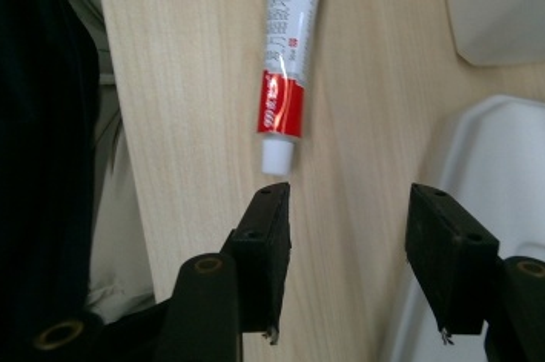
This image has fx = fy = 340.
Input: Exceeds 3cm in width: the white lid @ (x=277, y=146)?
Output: nope
